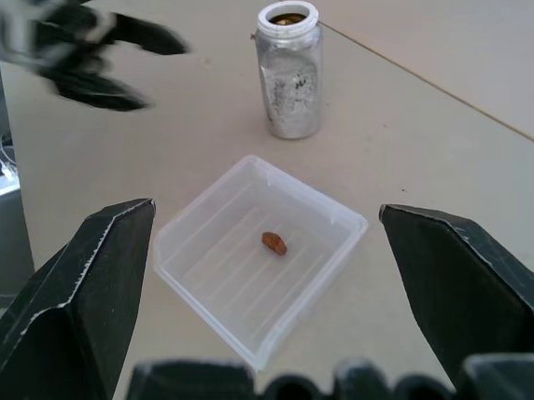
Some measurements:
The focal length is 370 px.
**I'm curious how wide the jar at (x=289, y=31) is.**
5.0 centimeters

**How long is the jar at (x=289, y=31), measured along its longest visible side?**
11.5 centimeters

